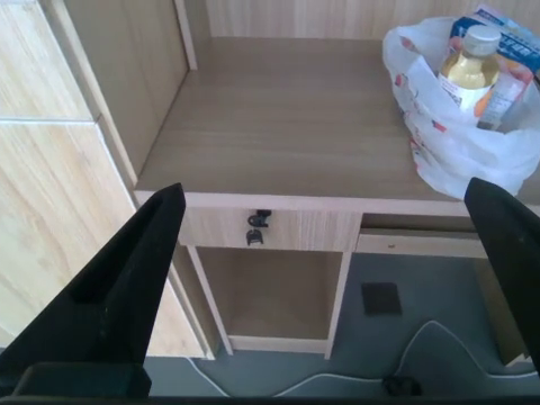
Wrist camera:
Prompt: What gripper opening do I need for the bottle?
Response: Looks like 65 mm.

